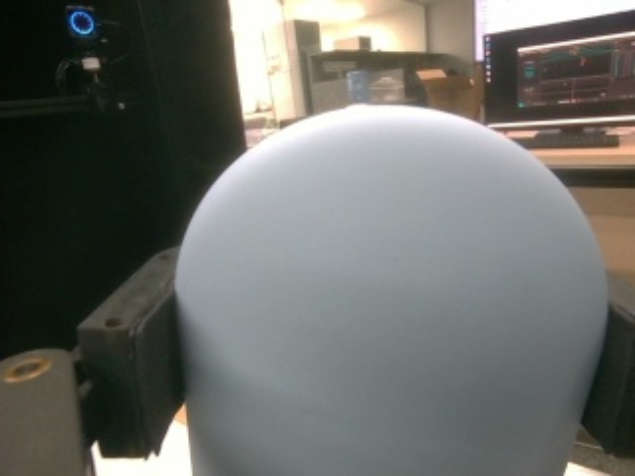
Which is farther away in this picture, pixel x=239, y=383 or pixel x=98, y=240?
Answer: Pixel x=98, y=240
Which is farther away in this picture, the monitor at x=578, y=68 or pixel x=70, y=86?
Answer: The monitor at x=578, y=68
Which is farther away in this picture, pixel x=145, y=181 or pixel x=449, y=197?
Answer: Pixel x=145, y=181
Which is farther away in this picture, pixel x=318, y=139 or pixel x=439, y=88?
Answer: Pixel x=439, y=88
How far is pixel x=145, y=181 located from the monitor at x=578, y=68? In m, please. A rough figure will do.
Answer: 1.5 m
